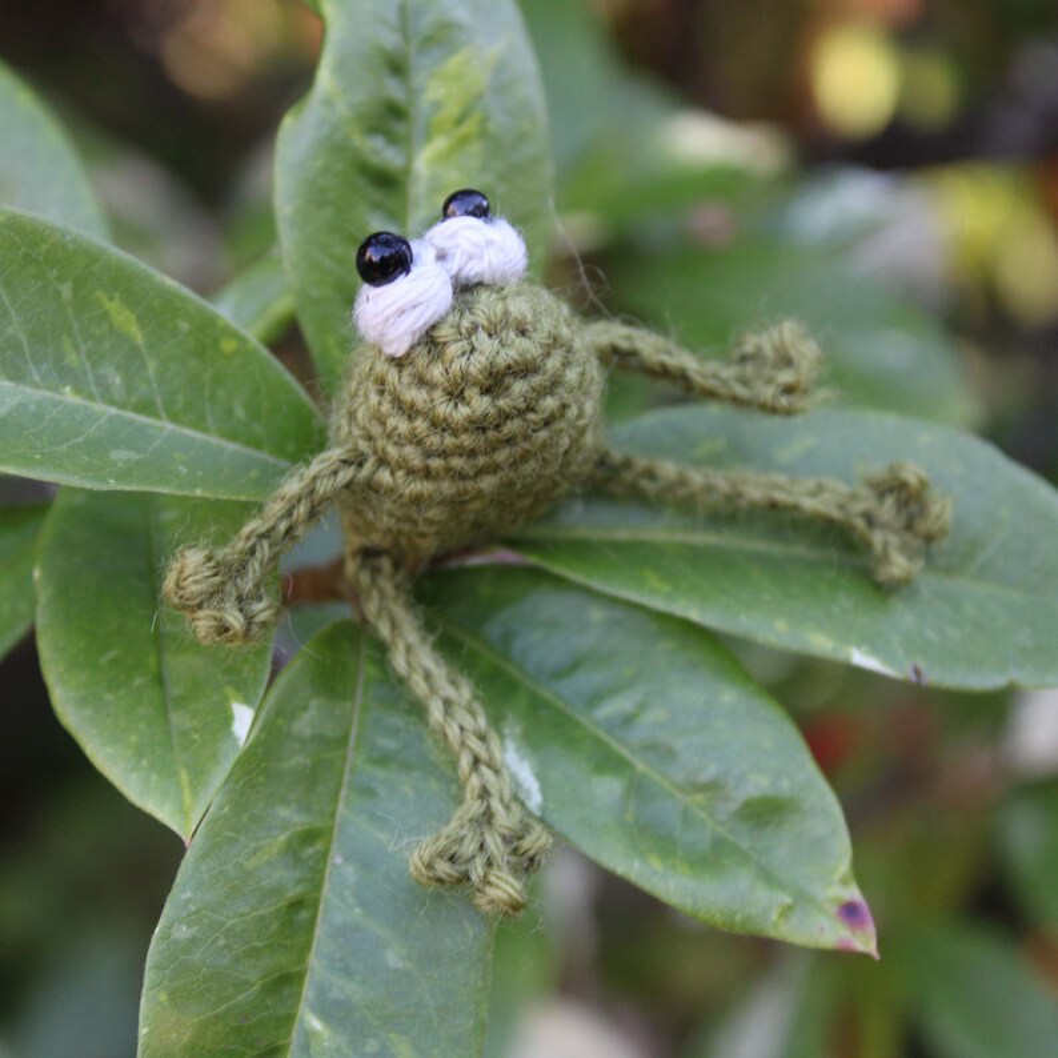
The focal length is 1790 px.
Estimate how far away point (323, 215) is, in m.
0.195
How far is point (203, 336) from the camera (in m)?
0.183
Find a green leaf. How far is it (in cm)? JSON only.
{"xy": [656, 756], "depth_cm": 18.6}
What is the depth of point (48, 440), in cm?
16.9
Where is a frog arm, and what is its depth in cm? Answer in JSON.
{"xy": [832, 501], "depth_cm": 19.6}
